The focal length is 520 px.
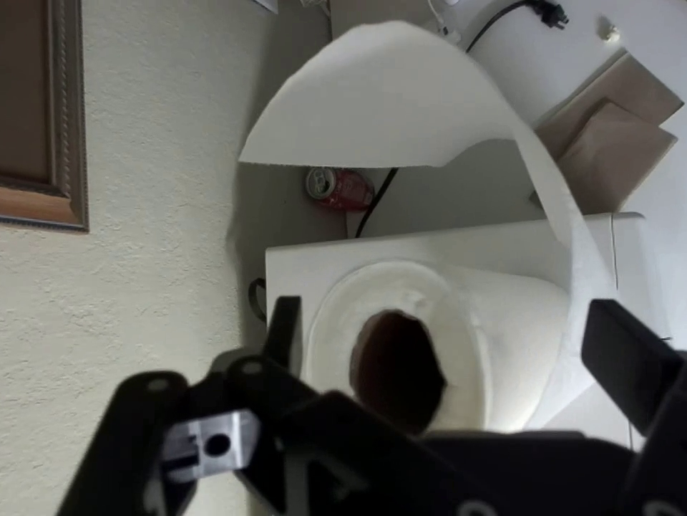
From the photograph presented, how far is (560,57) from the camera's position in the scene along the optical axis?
0.750 metres

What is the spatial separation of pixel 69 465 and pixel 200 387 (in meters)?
0.414

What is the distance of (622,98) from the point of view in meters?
0.703

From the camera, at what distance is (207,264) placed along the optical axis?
0.618 m

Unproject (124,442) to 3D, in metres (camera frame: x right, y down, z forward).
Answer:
(-0.038, 0.032, 0.091)

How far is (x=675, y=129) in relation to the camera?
2.201 feet

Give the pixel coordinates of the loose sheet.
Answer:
(381, 107)

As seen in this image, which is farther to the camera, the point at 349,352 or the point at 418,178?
the point at 418,178

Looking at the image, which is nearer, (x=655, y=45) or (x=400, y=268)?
(x=400, y=268)

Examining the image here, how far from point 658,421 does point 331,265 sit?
456 millimetres

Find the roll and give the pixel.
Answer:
(463, 358)

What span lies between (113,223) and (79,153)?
7.1 centimetres

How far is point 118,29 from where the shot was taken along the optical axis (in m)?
0.548

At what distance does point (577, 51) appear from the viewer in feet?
2.423

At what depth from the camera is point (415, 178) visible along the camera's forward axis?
85.6 centimetres

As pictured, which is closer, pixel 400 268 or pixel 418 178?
pixel 400 268

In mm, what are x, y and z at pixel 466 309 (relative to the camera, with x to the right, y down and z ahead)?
(45, 19, 192)

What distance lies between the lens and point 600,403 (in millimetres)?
422
